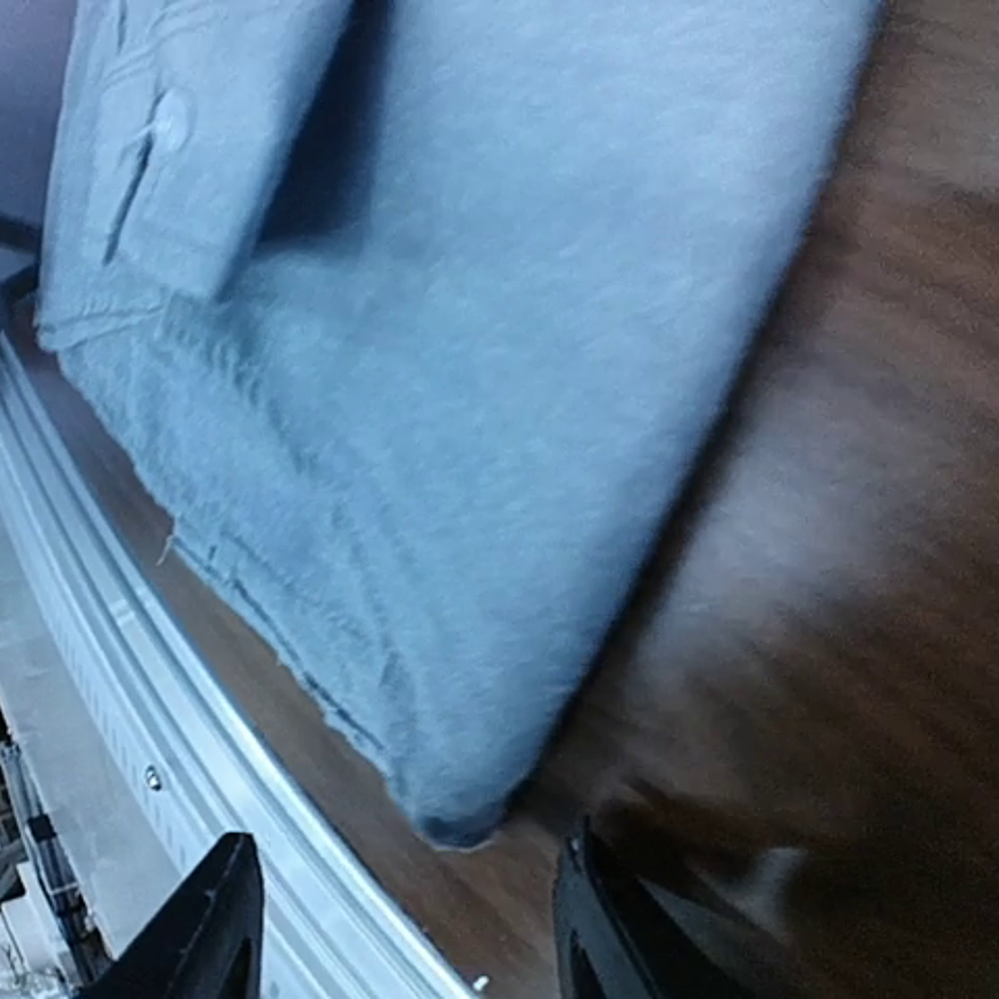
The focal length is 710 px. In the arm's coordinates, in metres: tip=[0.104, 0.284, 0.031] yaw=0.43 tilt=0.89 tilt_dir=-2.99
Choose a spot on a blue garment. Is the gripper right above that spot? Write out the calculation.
Blue garment: pixel (417, 436)
Going straight down, the gripper lands at: (494, 823)
Offset right in the image: about -0.015 m
Offset up in the image: about 0.060 m
Image right, in the arm's axes = (cos(yaw), sin(yaw)) = (cos(0.43), sin(0.43)) = (0.909, 0.417)
Image up, in the arm's axes = (-sin(yaw), cos(yaw)) = (-0.417, 0.909)
Move = offset right * image right + offset up * image up = -0.015 * (0.909, 0.417) + 0.060 * (-0.417, 0.909) = (-0.039, 0.048) m
Goal = tip + move = (0.104, 0.284) + (-0.039, 0.048) = (0.065, 0.332) m
Distance to move = sqrt((-0.039)^2 + 0.048^2) = 0.062 m
Lined up (within 0.02 m)? 0.062 >= 0.02, so no
